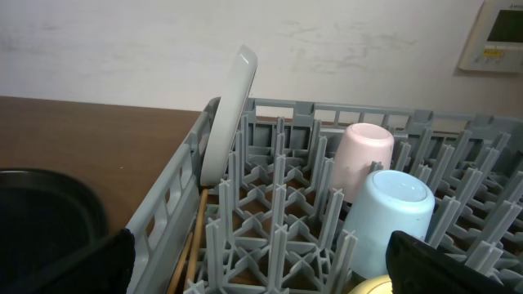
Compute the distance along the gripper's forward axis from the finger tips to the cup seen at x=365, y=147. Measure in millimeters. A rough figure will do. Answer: 205 millimetres
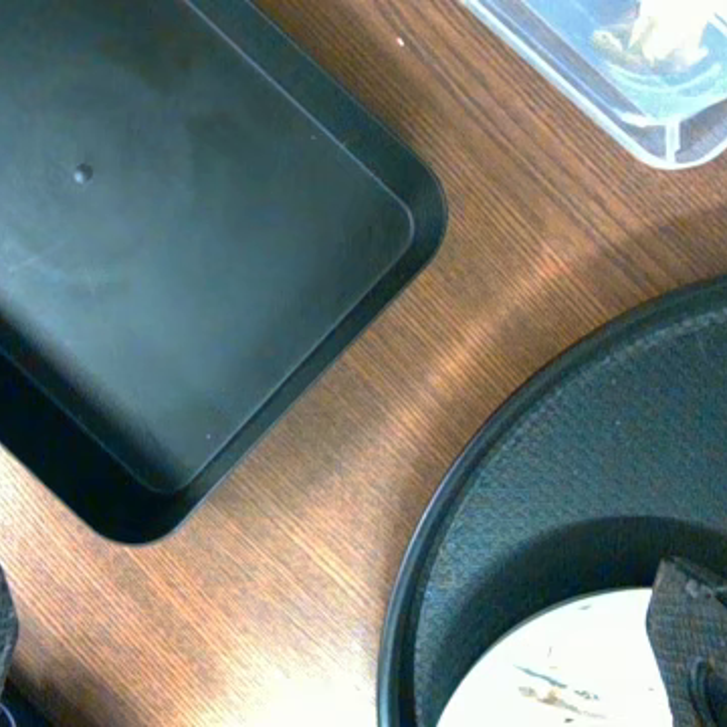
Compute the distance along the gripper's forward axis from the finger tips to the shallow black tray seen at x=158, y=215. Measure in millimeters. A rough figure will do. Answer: 208 millimetres
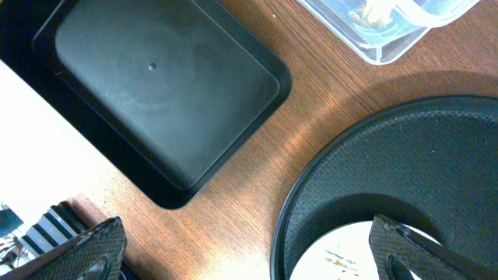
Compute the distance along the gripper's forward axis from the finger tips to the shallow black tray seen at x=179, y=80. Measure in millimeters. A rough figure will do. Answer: 209 millimetres
